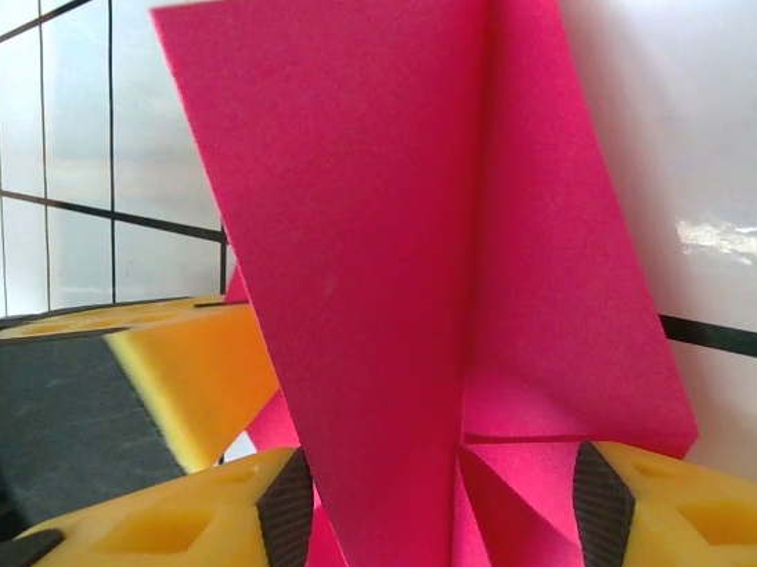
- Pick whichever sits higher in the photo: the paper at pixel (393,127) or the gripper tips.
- The paper at pixel (393,127) is higher in the photo.
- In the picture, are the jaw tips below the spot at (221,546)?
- No.
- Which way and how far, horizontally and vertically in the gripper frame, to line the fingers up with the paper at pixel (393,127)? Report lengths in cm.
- It's 0.9 cm to the left and 5.2 cm up.
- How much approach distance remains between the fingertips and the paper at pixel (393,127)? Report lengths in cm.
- The paper at pixel (393,127): 2.8 cm.
